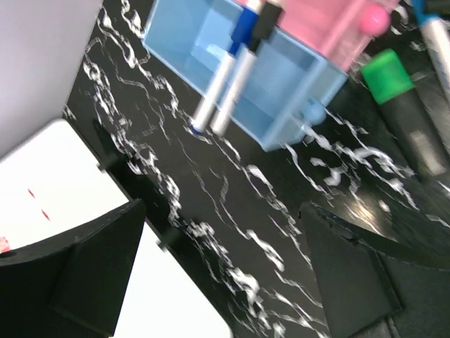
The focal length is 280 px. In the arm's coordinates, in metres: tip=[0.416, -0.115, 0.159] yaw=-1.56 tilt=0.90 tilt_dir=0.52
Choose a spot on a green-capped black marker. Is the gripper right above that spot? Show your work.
Green-capped black marker: at (403, 112)
Where the gripper would land: (300, 177)
Gap right in the image ≈ 0.084 m
Gap up in the image ≈ 0.059 m
Image right, in the arm's axes = (cos(yaw), sin(yaw)) = (cos(-1.56), sin(-1.56)) = (0.011, -1.000)
Image up, in the arm's axes = (-sin(yaw), cos(yaw)) = (1.000, 0.011)
Move = gap right × image right + gap up × image up = 0.084 × (0.011, -1.000) + 0.059 × (1.000, 0.011) = (0.060, -0.083) m
New position = tip + move = (0.416, -0.115) + (0.060, -0.083) = (0.476, -0.198) m
Length of the move = √(0.060² + (-0.083)²) = 0.102 m
Lined up (within 0.02 m)? 0.102 ≥ 0.02, so no
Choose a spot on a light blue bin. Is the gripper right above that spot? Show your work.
Light blue bin: at (292, 82)
Where the gripper would land: (300, 177)
Gap right in the image ≈ -0.009 m
Gap up in the image ≈ 0.091 m
Image right, in the arm's axes = (cos(yaw), sin(yaw)) = (cos(-1.56), sin(-1.56)) = (0.011, -1.000)
Image up, in the arm's axes = (-sin(yaw), cos(yaw)) = (1.000, 0.011)
Move = gap right × image right + gap up × image up = -0.009 × (0.011, -1.000) + 0.091 × (1.000, 0.011) = (0.091, 0.010) m
New position = tip + move = (0.416, -0.115) + (0.091, 0.010) = (0.507, -0.105) m
Length of the move = √(0.091² + 0.010²) = 0.092 m
Lined up (within 0.02 m)? 0.092 ≥ 0.02, so no
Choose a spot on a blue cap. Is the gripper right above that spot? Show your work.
Blue cap: at (422, 17)
Where the gripper would land: (300, 177)
Gap right in the image ≈ 0.090 m
Gap up in the image ≈ 0.128 m
Image right, in the arm's axes = (cos(yaw), sin(yaw)) = (cos(-1.56), sin(-1.56)) = (0.011, -1.000)
Image up, in the arm's axes = (-sin(yaw), cos(yaw)) = (1.000, 0.011)
Move = gap right × image right + gap up × image up = 0.090 × (0.011, -1.000) + 0.128 × (1.000, 0.011) = (0.129, -0.089) m
New position = tip + move = (0.416, -0.115) + (0.129, -0.089) = (0.545, -0.204) m
Length of the move = √(0.129² + (-0.089)²) = 0.157 m
Lined up (within 0.02 m)? 0.157 ≥ 0.02, so no
